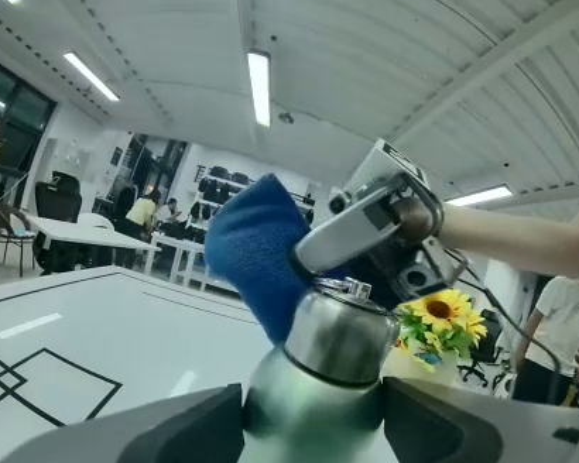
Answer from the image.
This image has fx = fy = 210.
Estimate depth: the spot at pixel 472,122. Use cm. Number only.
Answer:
170.7
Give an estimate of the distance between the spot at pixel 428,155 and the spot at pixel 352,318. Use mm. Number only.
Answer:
3268
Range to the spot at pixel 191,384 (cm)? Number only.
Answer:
16.3
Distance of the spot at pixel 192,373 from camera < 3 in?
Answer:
nope
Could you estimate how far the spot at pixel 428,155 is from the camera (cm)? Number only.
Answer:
254.5
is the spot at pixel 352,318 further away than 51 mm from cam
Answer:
yep
